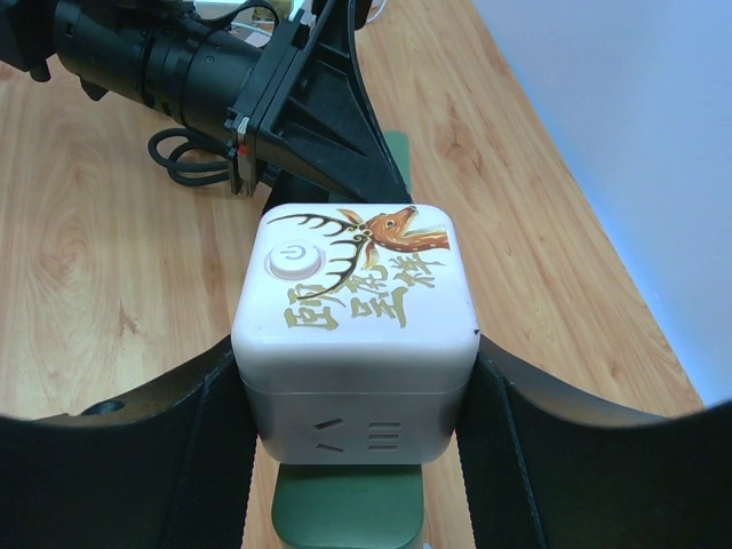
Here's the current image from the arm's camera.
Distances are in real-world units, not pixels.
> Checking: how far is pixel (265, 58) from pixel (235, 453)? No need to be exact.
About 18 centimetres.
> Find out if pixel (192, 507) is farther than 20 centimetres from the camera
True or false?
False.
> Tell me the distance from the camera to pixel (241, 261). No need to be exact.
About 36 centimetres.
